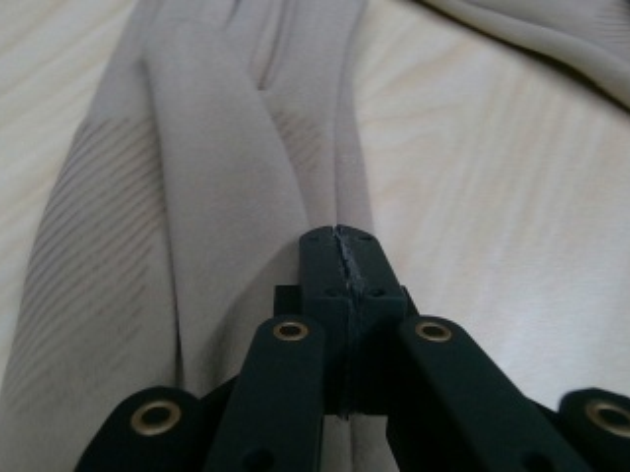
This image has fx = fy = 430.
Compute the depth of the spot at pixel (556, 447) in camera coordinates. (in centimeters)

5.0 cm

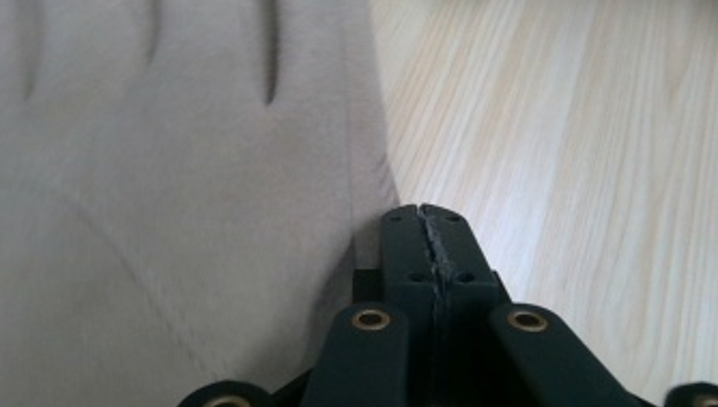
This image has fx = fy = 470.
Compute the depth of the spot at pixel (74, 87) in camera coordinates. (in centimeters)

12.1 cm

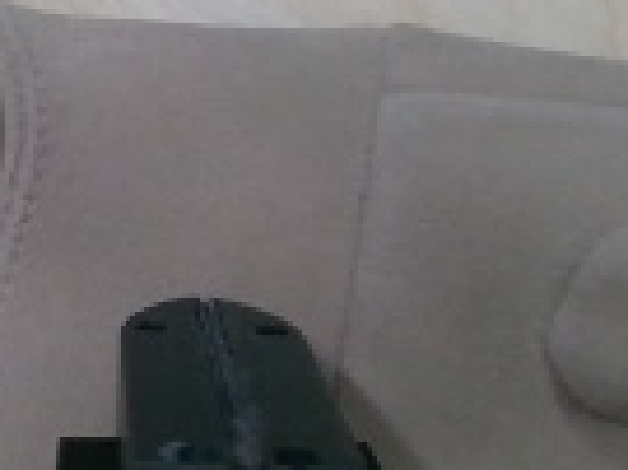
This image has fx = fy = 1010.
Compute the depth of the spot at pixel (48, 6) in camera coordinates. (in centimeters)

14.2 cm

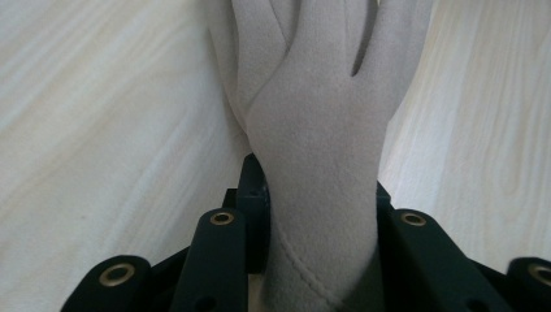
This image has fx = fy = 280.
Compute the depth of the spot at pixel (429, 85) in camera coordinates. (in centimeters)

16.1 cm

